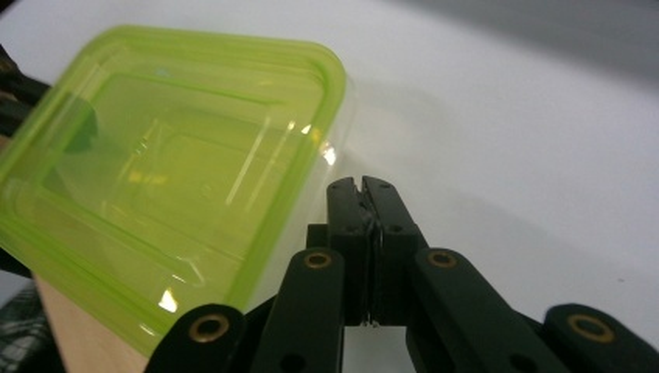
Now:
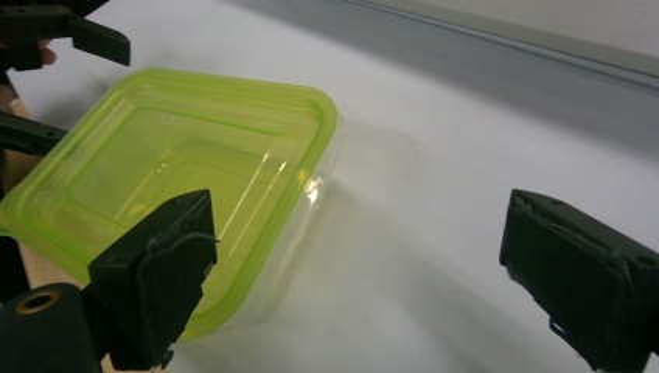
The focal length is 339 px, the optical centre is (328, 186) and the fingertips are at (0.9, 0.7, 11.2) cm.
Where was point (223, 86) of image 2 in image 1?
[207, 42]
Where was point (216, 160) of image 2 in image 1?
[209, 130]
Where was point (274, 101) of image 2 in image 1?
[270, 60]
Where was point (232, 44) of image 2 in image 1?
out of view
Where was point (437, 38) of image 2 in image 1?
out of view
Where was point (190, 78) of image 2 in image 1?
[167, 33]
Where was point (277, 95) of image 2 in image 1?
[273, 52]
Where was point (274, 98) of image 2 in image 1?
[270, 56]
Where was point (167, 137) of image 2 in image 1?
[149, 104]
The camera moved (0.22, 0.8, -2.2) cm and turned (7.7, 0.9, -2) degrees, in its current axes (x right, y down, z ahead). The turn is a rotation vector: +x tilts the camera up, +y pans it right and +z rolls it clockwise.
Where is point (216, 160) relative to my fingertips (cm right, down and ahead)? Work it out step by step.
Match in image 1: (209, 130)
Lens distortion: small, but the point shifts too little to triangulate reliably
Depth ≈ 20.6 cm
Right of the camera = (x - centre x) · depth / focal length = (216 - 328) · 20.6 / 339 = -6.8 cm
Down from the camera = (y - centre y) · depth / focal length = (160 - 186) · 20.6 / 339 = -1.6 cm
From the fingertips = (right, down, depth) - fingertips = (-6.8, -1.6, 20.6) - (0.9, 0.7, 11.2) = (-7.7, -2.3, 9.4) cm
Between the fingers? no
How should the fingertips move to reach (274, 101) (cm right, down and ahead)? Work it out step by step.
Match in image 1: (270, 60)
Lens distortion: small
Without the rotation = (270, 60) rotated by (-7.7, -0.9, 2) degrees = (270, 107)
Shift in y = 107 - 101 = 6 px, too small to triangulate
Depth ≈ 18.4 cm
Right of the camera = (x - centre x) · depth / focal length = (274 - 328) · 18.4 / 339 = -2.9 cm
Down from the camera = (y - centre y) · depth / focal length = (101 - 186) · 18.4 / 339 = -4.6 cm
From the fingertips = (right, down, depth) - fingertips = (-2.9, -4.6, 18.4) - (0.9, 0.7, 11.2) = (-3.8, -5.3, 7.2) cm
Between the fingers? no
